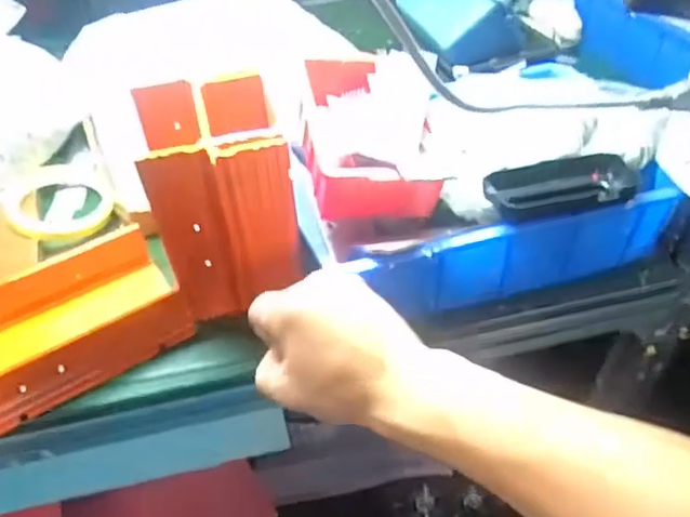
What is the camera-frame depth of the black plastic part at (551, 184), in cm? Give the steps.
Opposite edges: (488, 200), (637, 173)
Physical span across the view ~ 11.5 cm
Apparent span = sqrt((637 - 488)**2 + (200 - 173)**2) = 151 px
Focal length ~ 620 px
Distance from the camera = focal length * physical span / apparent span = 620 * 11.5 / 151 = 47.2 cm
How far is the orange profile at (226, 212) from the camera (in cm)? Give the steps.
Opposite edges: (186, 80), (228, 316)
Physical span across the view ~ 18.3 cm
Apparent span = sqrt((228 - 186)**2 + (316 - 80)**2) = 240 px
Distance from the camera = focal length * physical span / apparent span = 620 * 18.3 / 240 = 47.3 cm
